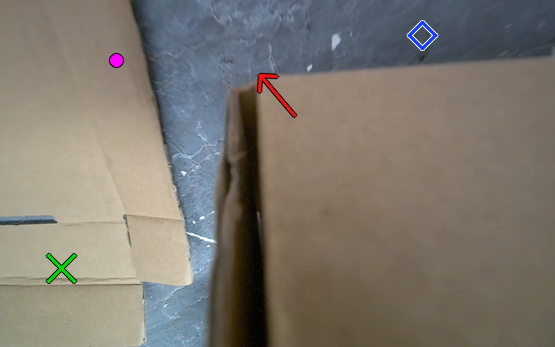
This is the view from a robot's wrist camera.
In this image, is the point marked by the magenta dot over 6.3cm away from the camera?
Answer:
yes
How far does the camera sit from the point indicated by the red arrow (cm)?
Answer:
The depth is 11.6cm.
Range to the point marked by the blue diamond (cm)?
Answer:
Close to 11.1cm.
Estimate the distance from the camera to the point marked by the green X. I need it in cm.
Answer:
Roughly 17.4cm.
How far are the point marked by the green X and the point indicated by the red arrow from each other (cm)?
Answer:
Estimated: 21.1cm.
